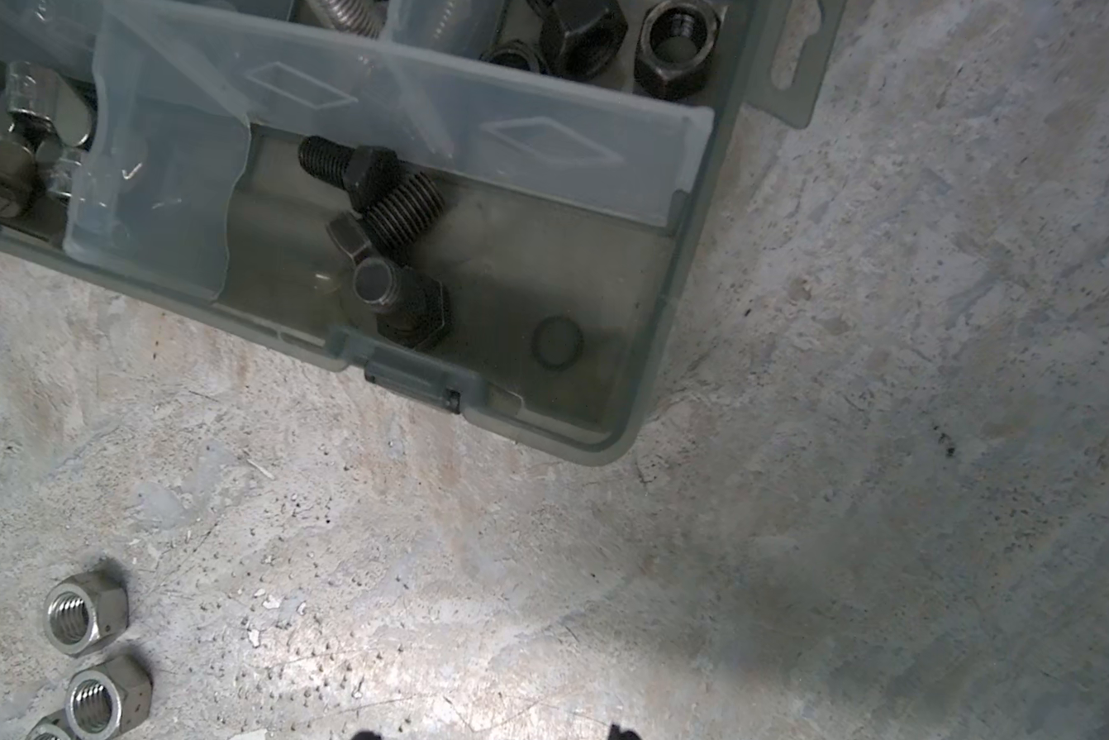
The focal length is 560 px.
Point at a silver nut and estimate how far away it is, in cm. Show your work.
Position in the image: (107, 690)
Opposite edges: (95, 666), (122, 733)
Size in the image = sqrt((122 - 95)^2 + (733 - 666)^2) = 72 px
Real size ≈ 2.3 cm
Distance = focal length * real size / size in the image = 560 * 2.3 / 72 = 17.9 cm
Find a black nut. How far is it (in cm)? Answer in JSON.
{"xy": [587, 26], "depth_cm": 14.8}
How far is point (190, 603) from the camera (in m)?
0.20
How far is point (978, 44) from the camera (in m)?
0.15
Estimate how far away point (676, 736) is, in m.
0.16
